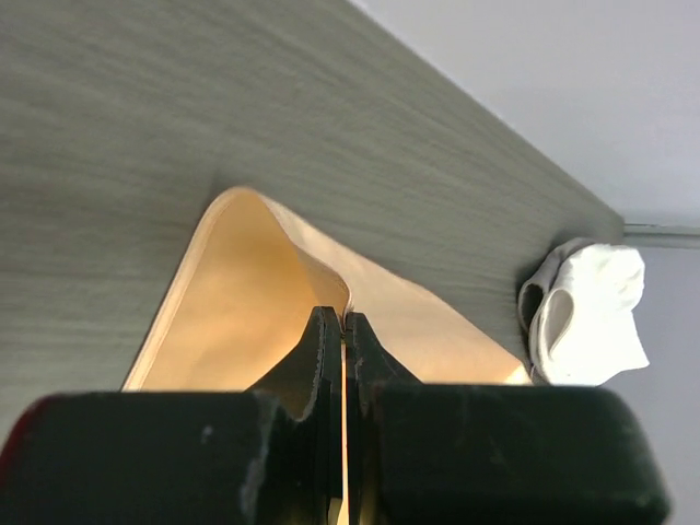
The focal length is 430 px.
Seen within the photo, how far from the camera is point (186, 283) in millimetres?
208

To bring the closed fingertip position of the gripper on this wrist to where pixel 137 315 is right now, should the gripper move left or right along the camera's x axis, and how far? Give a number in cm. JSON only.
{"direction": "left", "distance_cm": 9.4}

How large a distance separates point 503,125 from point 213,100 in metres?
0.289

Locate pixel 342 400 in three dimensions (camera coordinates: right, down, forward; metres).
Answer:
(-0.002, 0.025, 0.080)

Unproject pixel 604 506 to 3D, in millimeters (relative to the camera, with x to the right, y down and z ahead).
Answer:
(17, 17, 29)

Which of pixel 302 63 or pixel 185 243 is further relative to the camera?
pixel 302 63

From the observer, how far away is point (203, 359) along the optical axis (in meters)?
0.217

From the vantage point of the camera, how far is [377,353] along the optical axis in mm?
100

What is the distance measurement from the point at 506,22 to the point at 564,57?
5.4 centimetres

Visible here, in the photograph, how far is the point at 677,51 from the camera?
254 millimetres

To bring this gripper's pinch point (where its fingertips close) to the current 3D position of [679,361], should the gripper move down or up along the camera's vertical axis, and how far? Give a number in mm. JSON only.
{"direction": "down", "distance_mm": 129}

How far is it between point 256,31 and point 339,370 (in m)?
0.200

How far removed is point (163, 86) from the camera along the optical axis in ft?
0.632

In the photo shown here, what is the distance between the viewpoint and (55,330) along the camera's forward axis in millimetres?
172

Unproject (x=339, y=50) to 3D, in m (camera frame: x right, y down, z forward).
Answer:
(-0.007, -0.130, 0.260)

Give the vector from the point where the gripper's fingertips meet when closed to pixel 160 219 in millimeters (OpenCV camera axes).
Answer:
(-85, -39, 48)

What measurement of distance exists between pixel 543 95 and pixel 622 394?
0.571 meters

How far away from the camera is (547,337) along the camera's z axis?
471mm

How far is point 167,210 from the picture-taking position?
0.652 feet

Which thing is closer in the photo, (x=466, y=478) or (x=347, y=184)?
(x=466, y=478)

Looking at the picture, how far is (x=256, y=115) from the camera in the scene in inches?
8.90

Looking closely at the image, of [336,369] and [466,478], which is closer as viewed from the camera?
[466,478]

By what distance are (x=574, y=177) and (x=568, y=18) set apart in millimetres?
322

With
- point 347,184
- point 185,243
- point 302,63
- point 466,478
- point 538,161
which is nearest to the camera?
point 466,478

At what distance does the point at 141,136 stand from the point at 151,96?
0.018 meters

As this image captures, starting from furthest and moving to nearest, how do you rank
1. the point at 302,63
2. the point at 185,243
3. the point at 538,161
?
the point at 538,161 > the point at 302,63 > the point at 185,243

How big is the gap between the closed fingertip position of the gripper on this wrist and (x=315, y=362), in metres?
0.055
